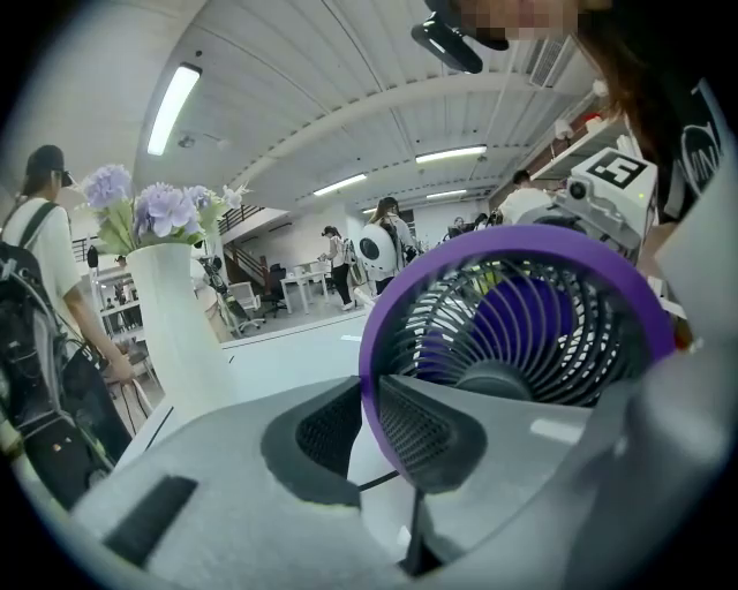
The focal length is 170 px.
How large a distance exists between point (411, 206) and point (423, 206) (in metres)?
0.40

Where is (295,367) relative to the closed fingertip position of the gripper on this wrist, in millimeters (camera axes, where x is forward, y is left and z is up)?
(211, 158, -103)

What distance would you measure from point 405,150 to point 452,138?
0.93m

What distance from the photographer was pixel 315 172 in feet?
10.52

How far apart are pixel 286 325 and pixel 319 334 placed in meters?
2.85

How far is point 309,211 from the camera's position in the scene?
4662 millimetres

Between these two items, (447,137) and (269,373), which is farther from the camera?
(447,137)

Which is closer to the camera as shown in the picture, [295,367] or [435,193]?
[295,367]

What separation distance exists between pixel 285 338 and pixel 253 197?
174.92 inches

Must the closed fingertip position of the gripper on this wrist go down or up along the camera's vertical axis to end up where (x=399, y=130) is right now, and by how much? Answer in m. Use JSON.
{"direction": "up", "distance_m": 2.655}

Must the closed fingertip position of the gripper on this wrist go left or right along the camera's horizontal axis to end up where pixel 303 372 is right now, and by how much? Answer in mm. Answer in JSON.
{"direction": "left", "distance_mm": 134}

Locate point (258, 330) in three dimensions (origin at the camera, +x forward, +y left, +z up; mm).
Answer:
(2815, 2014, -726)

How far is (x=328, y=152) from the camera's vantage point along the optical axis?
260.1 centimetres

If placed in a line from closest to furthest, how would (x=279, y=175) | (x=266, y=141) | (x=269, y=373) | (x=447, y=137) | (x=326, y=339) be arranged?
(x=269, y=373), (x=326, y=339), (x=266, y=141), (x=447, y=137), (x=279, y=175)

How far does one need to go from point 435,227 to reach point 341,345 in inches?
217.50

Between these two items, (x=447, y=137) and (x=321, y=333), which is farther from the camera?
(x=447, y=137)

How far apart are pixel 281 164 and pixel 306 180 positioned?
914 millimetres

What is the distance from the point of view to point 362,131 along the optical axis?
2.18 metres

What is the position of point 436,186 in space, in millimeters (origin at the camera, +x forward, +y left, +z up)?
(4684, -2040, 3202)

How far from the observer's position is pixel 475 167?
139.60 inches

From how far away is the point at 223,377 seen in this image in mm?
162

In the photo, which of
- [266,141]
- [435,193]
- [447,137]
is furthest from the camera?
[435,193]

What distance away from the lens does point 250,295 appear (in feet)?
9.07

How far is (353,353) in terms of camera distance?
349mm

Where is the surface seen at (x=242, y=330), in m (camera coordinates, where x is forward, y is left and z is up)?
(2.850, 2.421, -0.762)

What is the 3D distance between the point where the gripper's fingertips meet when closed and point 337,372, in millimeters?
218

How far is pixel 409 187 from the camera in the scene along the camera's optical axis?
4763 millimetres
